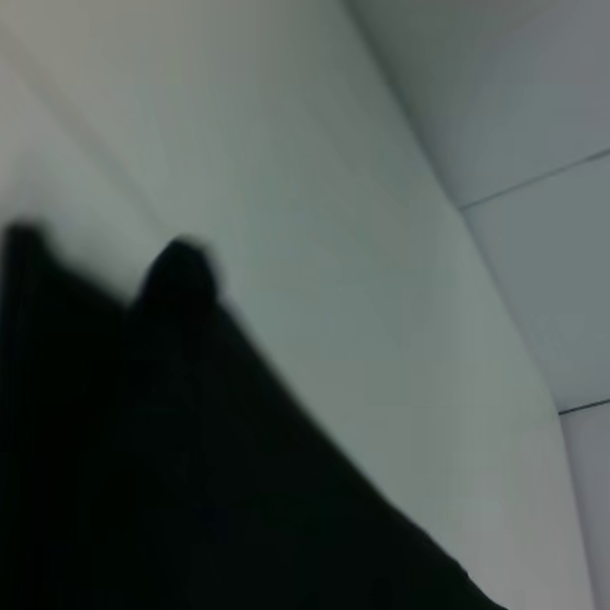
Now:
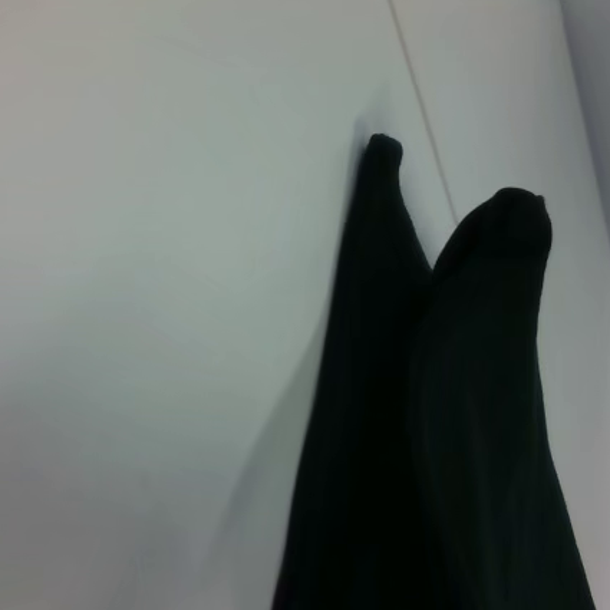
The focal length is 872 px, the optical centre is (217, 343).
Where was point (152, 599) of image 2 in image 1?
out of view
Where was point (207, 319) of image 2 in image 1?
out of view
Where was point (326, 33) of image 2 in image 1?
out of view
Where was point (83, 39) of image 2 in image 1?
out of view
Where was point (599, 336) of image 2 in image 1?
[416, 252]
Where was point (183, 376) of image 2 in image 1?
out of view
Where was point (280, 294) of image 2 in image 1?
out of view
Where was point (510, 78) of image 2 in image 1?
[238, 27]
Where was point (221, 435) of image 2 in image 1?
out of view
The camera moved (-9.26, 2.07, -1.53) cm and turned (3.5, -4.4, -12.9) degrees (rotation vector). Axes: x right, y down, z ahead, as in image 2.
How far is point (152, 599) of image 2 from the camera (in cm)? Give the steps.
In image 1: out of view, so can't triangulate
Depth by eye ≈ 15.9 cm
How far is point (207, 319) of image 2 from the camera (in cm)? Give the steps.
In image 1: out of view, so can't triangulate
Depth by eye ≈ 19.0 cm
